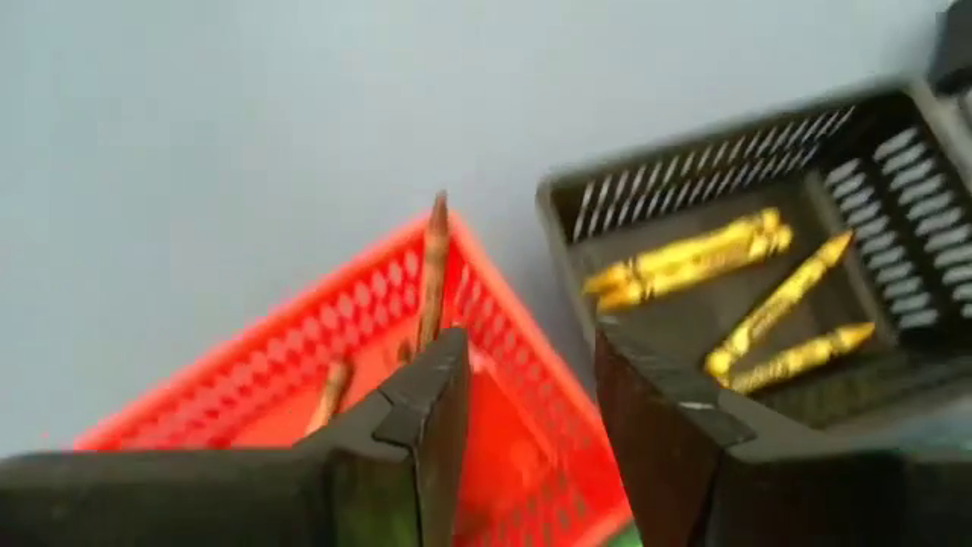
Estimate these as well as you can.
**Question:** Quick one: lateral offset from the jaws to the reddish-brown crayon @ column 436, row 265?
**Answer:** Left 2.6 centimetres.

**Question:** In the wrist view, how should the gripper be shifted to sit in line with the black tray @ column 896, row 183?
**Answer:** Right 15.7 centimetres / up 1.9 centimetres.

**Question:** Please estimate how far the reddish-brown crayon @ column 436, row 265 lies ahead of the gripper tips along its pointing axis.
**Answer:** Roughly 6.2 centimetres.

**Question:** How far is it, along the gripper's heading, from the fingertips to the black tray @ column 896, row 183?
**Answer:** Roughly 10.2 centimetres.

